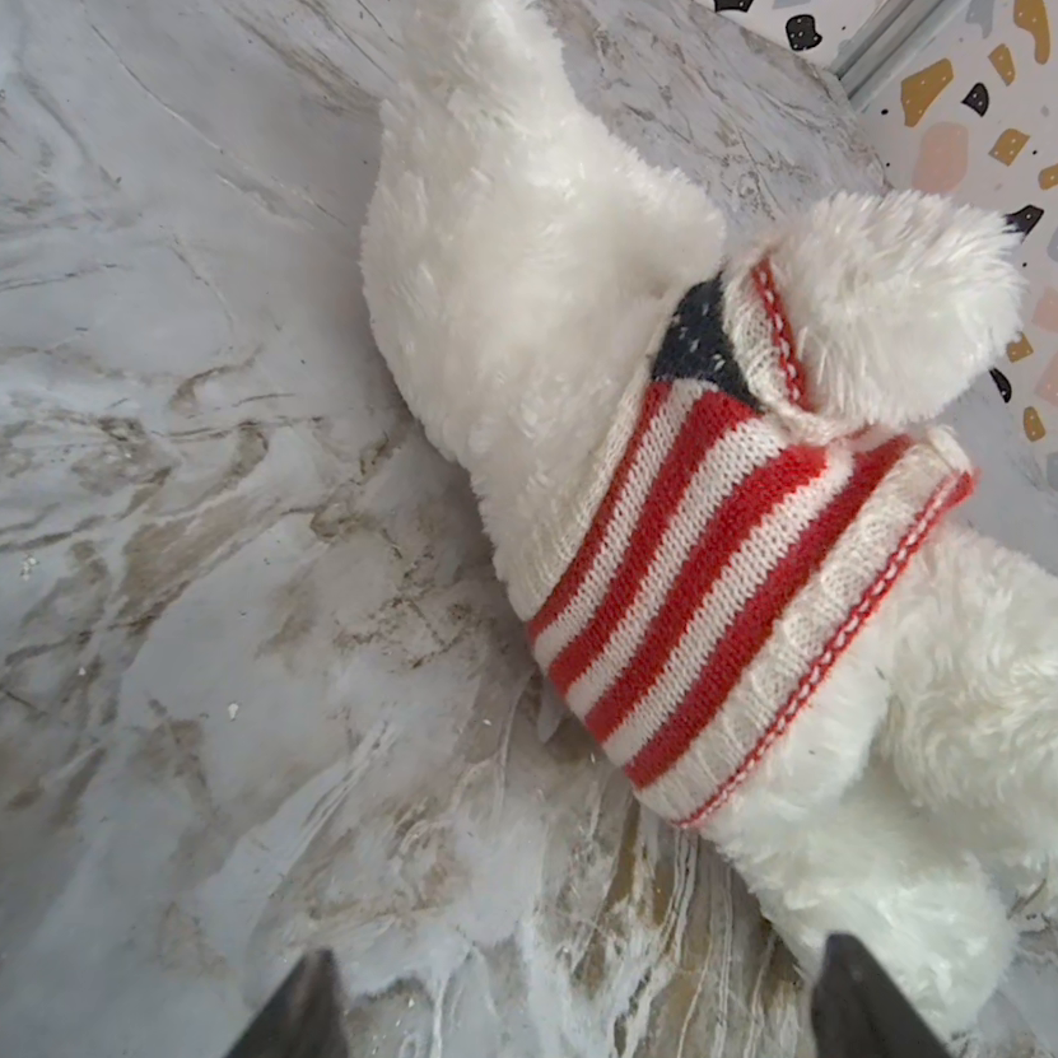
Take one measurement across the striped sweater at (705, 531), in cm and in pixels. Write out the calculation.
Actual size: about 7.1 cm
Edges: (605, 455), (849, 641)
Apparent size = sqrt((849 - 605)^2 + (641 - 455)^2) = 307 px
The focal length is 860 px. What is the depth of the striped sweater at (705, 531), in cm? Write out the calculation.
Distance from the camera = focal length * actual size / apparent size = 860 * 7.1 / 307 = 19.9 cm
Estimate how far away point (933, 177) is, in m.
0.756
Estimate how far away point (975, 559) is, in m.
0.204
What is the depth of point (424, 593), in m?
0.275
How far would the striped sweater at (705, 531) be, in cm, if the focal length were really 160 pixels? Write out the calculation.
Distance from the camera = focal length * actual size / apparent size = 160 * 7.1 / 307 = 3.7 cm
